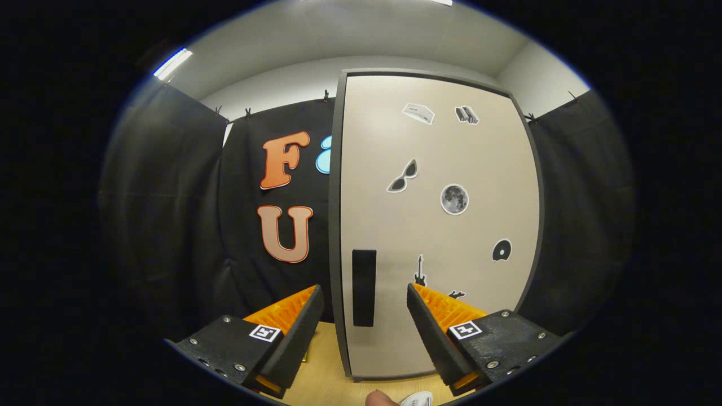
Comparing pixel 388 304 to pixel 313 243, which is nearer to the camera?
pixel 388 304

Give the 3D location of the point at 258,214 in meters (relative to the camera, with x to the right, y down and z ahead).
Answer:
(-0.526, 0.024, 0.801)

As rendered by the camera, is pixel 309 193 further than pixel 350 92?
Yes

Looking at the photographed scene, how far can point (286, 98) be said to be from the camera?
1.015m

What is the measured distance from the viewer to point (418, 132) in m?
0.243

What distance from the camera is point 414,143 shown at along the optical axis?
24.3 centimetres

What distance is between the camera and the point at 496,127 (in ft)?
0.758

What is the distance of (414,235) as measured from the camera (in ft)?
0.783

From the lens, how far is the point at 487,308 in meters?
0.224

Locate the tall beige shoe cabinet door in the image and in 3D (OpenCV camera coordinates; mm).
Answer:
(440, 225), at (101, 24, 236)

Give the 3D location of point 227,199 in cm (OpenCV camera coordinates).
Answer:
(-75.0, -6.8, 79.4)

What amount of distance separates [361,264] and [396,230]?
0.070 metres

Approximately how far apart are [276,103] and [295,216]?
3.321 feet

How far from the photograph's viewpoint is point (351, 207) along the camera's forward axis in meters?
0.246

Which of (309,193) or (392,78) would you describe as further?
(309,193)

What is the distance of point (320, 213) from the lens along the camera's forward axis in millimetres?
767

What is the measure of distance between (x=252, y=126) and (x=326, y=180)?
0.688 meters

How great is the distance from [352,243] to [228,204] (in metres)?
0.911

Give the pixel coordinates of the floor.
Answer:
[321,378]
